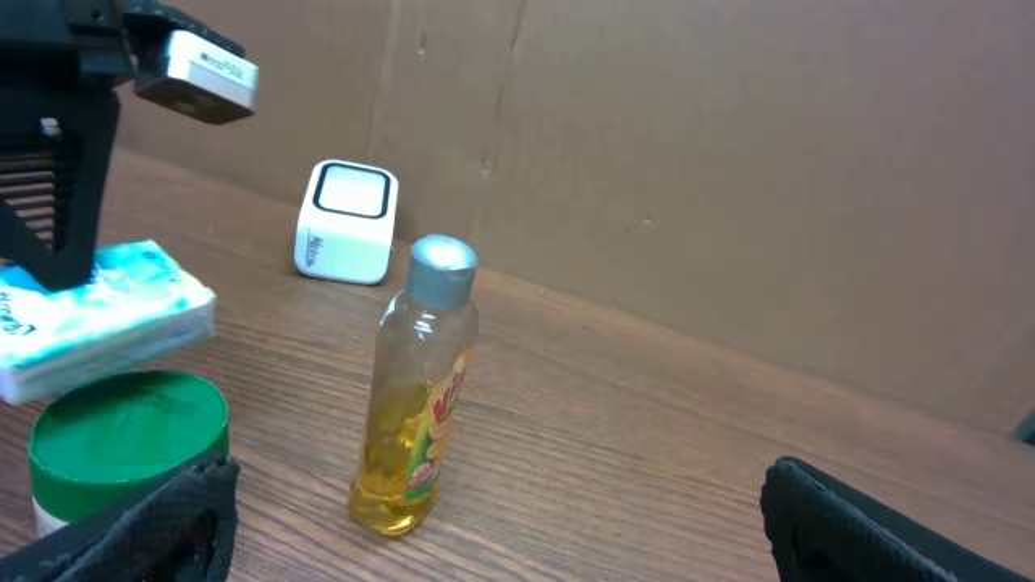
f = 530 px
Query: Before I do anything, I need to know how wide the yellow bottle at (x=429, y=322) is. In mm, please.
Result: About 41 millimeters.
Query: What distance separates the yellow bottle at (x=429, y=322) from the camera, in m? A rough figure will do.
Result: About 0.24 meters.
